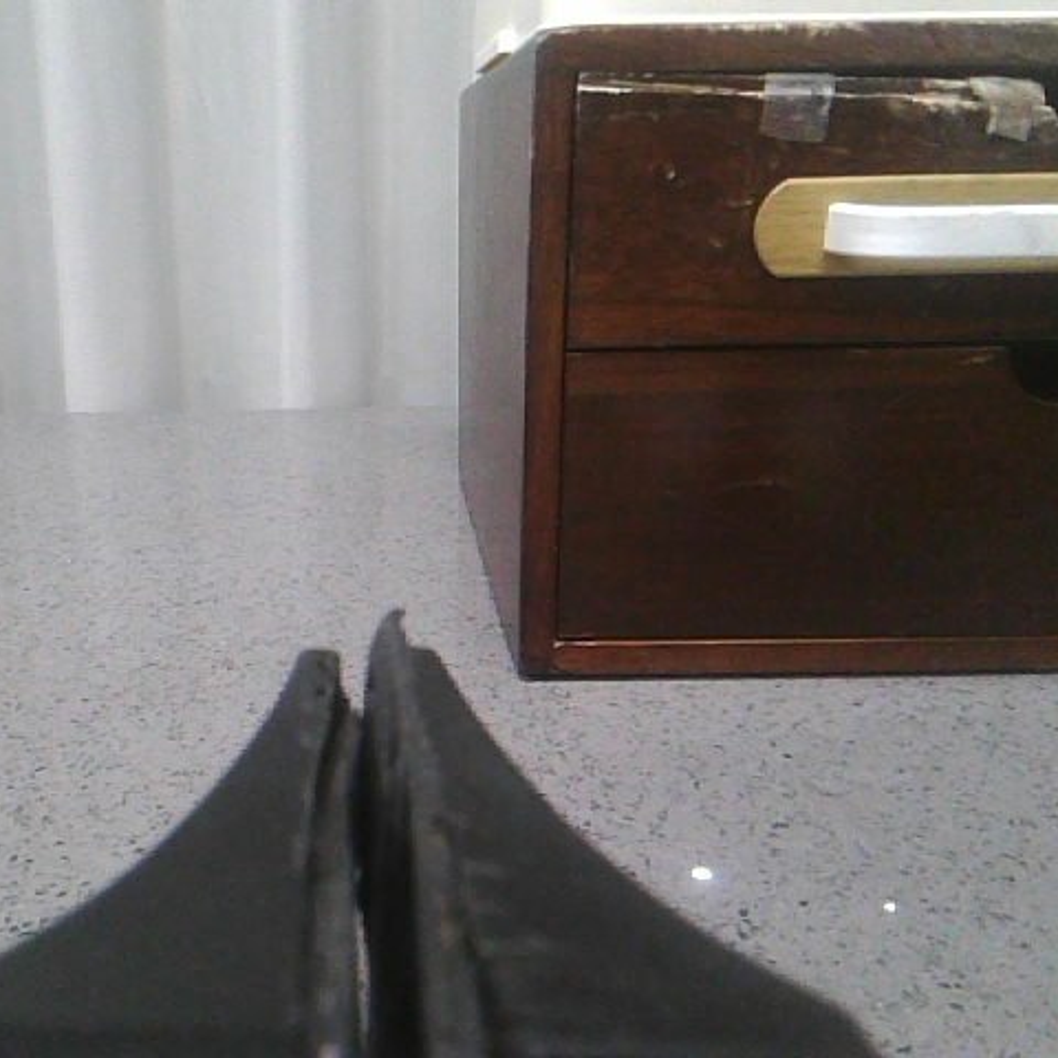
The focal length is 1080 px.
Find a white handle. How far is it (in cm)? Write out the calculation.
Position in the image: (1034, 230)
Opposite edges: (949, 206), (949, 261)
Apparent span = 261 - 206 = 55 px
True span ~ 1.5 cm
Distance from the camera = focal length * true span / apparent span = 1080 * 1.5 / 55 = 29.5 cm
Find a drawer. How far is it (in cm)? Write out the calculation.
Position in the image: (759, 494)
Opposite edges: (815, 348), (818, 637)
Apparent span = sqrt((818 - 815)**2 + (637 - 348)**2) = 289 px
True span ~ 10.0 cm
Distance from the camera = focal length * true span / apparent span = 1080 * 10.0 / 289 = 37.4 cm
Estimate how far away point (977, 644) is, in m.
0.37
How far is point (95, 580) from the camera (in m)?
0.48
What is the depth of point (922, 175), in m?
0.33
